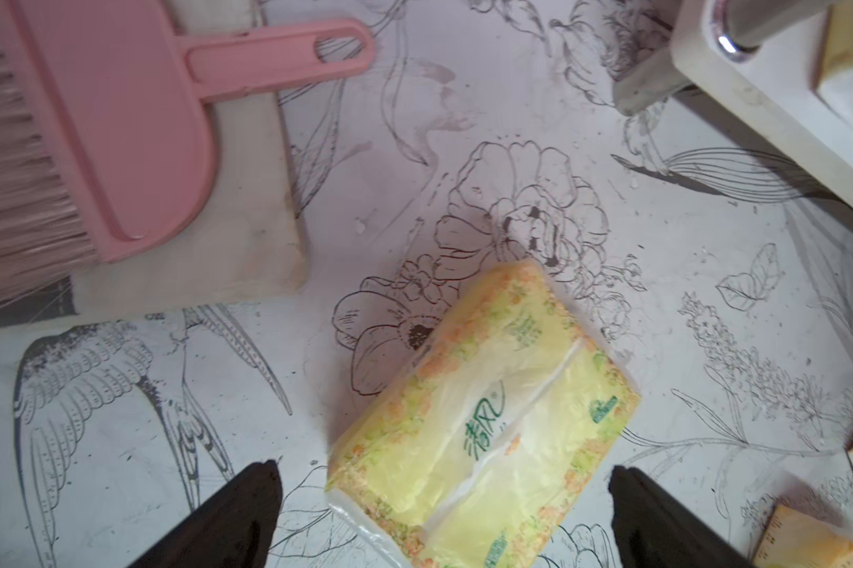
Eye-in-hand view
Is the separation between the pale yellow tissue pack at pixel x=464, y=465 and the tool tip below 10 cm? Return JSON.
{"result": true}
